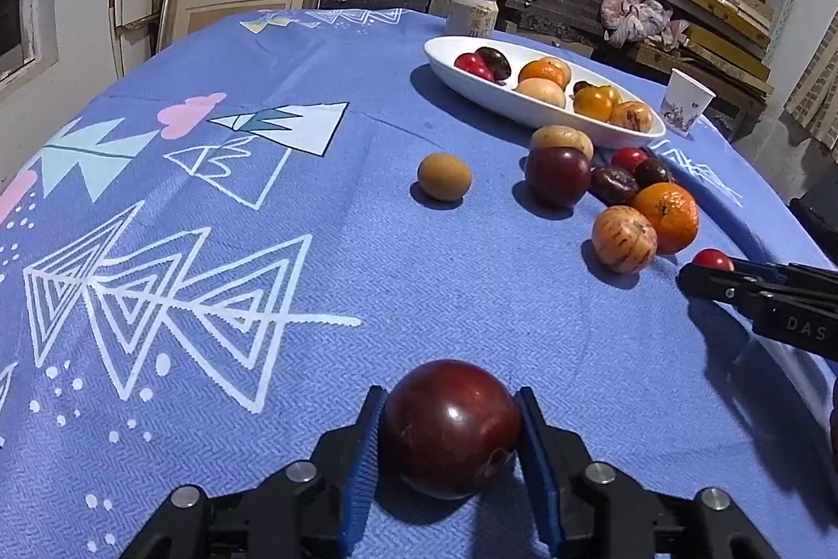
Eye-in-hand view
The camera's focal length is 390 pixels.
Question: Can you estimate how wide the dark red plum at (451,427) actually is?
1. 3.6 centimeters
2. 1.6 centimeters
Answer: 1.

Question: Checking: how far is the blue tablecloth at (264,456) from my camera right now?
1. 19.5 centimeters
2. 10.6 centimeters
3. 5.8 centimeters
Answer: 2.

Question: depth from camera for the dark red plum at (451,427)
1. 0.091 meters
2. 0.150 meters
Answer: 1.

